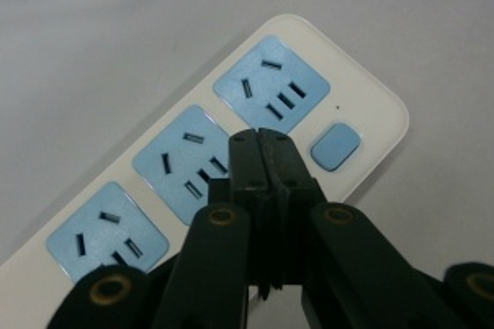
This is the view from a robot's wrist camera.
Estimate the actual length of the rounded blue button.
Probably 2 centimeters.
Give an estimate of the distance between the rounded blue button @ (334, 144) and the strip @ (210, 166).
Around 5 centimeters, point to point.
